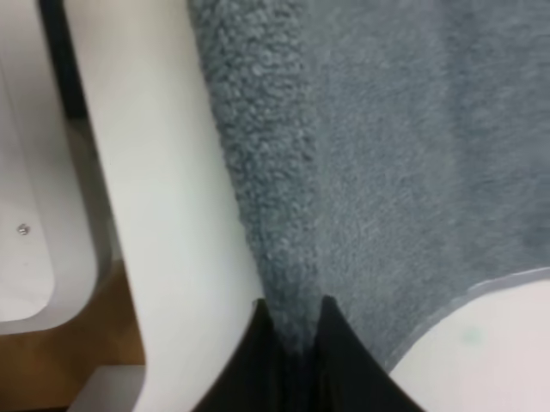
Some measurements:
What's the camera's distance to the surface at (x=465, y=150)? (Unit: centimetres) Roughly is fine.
about 22 cm
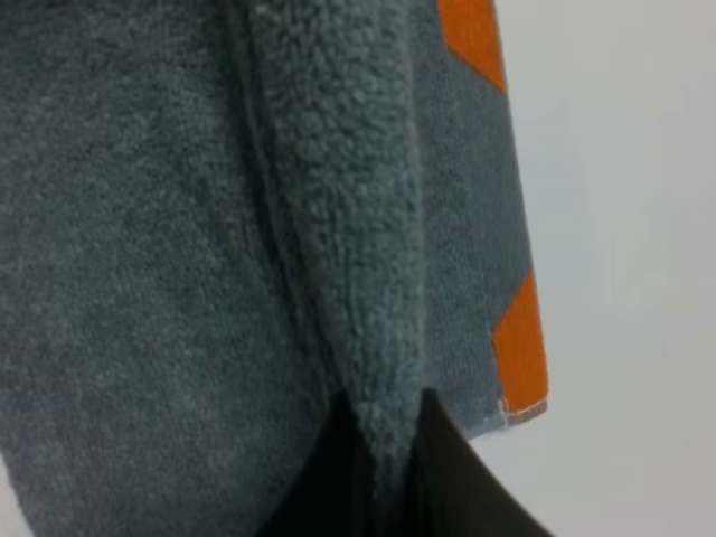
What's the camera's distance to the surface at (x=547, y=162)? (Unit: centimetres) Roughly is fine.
about 23 cm
